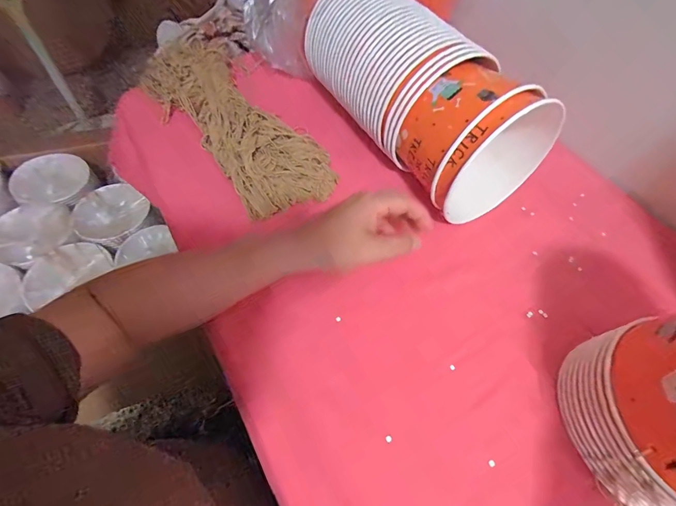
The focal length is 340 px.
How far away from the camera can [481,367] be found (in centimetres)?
36.1

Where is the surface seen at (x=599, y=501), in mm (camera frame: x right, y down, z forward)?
(226, 215, 298)

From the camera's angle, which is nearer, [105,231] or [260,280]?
[260,280]

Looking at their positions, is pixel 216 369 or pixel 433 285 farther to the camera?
pixel 433 285

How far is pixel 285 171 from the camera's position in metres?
0.441

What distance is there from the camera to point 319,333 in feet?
1.174

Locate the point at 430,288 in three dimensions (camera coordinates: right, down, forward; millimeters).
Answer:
(106, 40, 393)

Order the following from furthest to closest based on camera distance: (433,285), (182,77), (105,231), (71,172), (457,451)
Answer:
(71,172), (105,231), (182,77), (433,285), (457,451)

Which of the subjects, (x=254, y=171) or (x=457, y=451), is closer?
(x=457, y=451)

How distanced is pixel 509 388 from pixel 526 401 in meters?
0.019

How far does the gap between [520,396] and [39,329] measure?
432mm

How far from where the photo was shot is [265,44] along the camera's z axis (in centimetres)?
56.9

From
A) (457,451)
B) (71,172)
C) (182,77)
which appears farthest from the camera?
(71,172)

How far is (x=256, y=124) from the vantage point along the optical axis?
0.465m

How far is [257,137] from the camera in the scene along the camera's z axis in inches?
17.97

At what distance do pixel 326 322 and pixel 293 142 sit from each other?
0.251 meters

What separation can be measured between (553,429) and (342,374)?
0.208 metres

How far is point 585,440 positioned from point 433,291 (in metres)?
0.188

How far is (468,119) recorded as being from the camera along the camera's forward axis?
353 mm

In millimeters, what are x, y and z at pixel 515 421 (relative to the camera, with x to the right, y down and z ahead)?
(172, 164, 334)

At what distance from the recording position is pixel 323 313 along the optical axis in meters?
0.361

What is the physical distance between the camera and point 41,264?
0.732 metres

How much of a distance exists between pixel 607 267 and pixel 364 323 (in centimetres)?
32.4
